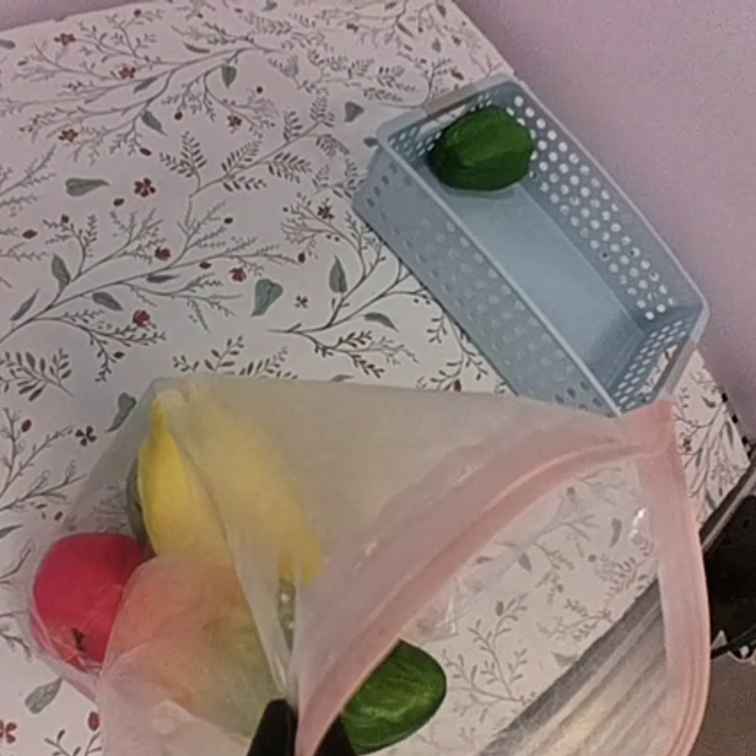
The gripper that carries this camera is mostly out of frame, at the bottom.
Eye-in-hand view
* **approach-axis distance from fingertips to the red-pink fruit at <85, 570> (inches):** 6.1
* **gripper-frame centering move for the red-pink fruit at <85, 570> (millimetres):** left 105, down 99
